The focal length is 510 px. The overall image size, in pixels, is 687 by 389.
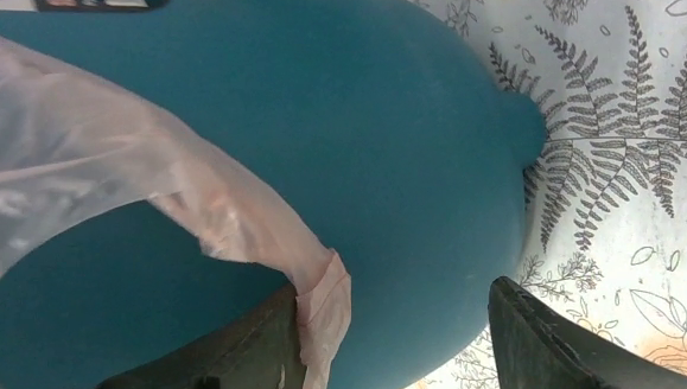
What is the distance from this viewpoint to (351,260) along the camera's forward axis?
0.529ft

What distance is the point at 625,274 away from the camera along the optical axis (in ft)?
0.65

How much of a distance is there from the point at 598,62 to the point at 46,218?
0.619ft

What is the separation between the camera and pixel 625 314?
20.2 cm

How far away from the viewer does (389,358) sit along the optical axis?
190 mm

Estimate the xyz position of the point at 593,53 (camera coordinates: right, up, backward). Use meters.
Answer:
(0.099, 0.056, -0.194)

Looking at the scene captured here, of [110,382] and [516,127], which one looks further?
[516,127]

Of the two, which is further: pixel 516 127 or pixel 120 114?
pixel 516 127

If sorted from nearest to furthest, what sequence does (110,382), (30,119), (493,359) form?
(110,382)
(30,119)
(493,359)

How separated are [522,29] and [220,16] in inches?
5.16

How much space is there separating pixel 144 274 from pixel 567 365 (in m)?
0.09

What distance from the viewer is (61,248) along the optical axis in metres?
0.11

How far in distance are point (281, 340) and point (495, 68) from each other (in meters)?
0.18

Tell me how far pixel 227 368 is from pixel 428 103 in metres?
0.13

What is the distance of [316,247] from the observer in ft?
0.45

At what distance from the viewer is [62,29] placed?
14.1 cm

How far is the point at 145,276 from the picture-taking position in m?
0.12

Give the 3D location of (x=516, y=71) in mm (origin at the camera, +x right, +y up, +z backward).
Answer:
(80, 57, -232)

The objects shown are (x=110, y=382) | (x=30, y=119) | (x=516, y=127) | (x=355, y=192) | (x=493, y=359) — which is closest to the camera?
(x=110, y=382)

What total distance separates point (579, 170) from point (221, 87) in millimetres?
148

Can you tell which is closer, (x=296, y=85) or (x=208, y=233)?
(x=208, y=233)

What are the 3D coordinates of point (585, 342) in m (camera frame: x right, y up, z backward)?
(0.043, -0.026, -0.085)

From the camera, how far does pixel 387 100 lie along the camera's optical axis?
0.18 m
